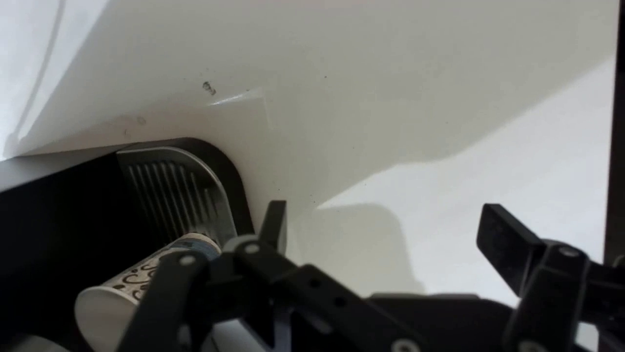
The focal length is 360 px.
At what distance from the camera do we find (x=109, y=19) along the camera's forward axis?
1.203 ft

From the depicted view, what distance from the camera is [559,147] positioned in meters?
0.28

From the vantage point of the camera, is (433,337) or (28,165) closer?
(433,337)

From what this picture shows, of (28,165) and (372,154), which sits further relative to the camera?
(28,165)

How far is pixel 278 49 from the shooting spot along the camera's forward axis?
327 mm

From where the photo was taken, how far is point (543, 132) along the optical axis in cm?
28.4

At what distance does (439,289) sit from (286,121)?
0.23 meters

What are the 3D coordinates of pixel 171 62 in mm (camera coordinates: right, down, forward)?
(-146, -117, 363)

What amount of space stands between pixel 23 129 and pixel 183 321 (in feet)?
1.70

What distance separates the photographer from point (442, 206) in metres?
0.33

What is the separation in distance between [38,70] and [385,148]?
0.41m

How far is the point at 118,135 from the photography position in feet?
1.37

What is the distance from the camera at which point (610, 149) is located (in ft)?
0.90

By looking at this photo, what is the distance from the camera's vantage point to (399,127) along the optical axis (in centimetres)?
31.9

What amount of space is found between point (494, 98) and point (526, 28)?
5.3 centimetres

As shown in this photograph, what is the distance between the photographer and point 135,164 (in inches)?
14.62

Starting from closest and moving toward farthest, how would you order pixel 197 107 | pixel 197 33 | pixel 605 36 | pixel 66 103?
pixel 605 36 → pixel 197 33 → pixel 197 107 → pixel 66 103

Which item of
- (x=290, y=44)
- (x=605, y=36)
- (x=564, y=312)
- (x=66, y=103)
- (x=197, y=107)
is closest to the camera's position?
(x=564, y=312)

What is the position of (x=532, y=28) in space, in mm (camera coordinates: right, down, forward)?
(160, -110, 263)

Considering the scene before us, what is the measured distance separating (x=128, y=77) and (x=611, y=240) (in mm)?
480

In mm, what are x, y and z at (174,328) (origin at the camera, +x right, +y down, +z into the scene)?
(-32, 34, 82)

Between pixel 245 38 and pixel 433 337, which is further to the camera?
pixel 245 38

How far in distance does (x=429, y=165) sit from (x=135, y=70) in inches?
12.40
